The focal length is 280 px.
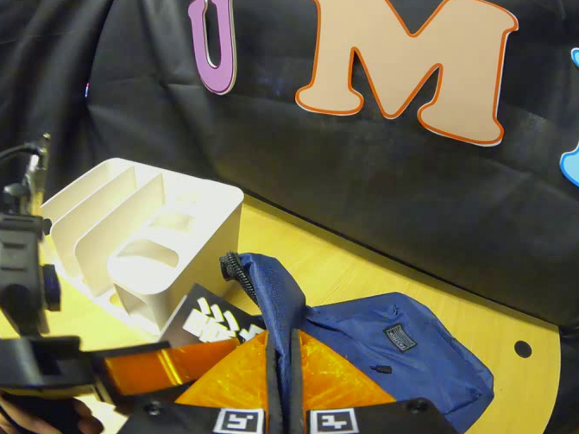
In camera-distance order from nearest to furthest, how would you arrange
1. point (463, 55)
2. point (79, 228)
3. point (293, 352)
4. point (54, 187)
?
point (293, 352)
point (463, 55)
point (79, 228)
point (54, 187)

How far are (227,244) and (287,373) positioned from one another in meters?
0.323

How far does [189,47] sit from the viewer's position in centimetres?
53.0

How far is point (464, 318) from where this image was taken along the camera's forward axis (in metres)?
0.443

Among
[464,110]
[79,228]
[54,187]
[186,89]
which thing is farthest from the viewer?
[54,187]

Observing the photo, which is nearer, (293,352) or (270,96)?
(293,352)

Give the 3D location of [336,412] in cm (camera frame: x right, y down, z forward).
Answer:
(1.5, 6.8, 6.3)

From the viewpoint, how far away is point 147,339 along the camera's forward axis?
33.7 cm

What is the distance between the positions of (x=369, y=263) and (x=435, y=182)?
0.839 ft

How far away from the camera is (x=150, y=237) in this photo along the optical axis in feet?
1.094

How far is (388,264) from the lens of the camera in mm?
587

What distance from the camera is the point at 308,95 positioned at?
1.469 feet

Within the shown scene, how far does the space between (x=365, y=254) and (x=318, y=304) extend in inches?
8.04

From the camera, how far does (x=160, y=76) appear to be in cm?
62.0

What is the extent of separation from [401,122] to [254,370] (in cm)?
43.2

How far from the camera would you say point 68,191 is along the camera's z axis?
0.416 meters

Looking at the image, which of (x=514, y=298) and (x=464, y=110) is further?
(x=514, y=298)

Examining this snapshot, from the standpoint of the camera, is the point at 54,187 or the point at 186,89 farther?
the point at 54,187

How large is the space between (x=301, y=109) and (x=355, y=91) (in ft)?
0.391

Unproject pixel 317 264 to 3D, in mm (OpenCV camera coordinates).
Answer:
(60, 114, 571)

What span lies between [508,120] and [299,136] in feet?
1.272

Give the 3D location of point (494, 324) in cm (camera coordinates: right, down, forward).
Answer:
(43.5, 26.0, 42.2)

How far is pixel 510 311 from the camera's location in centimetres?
45.1
